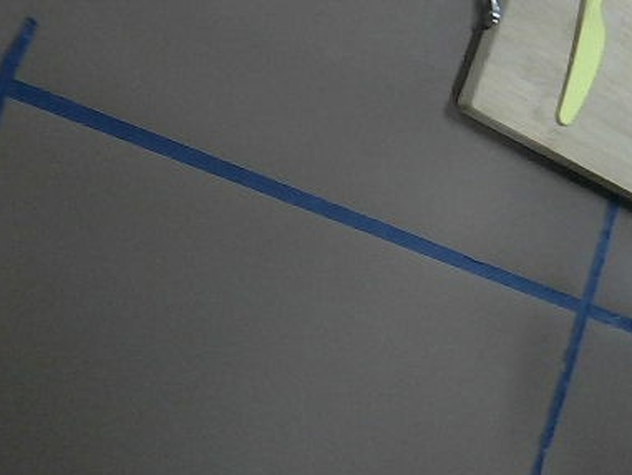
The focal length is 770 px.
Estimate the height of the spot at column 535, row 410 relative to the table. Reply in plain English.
It's 0.0cm up.

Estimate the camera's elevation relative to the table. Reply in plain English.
It's 44.2cm up.

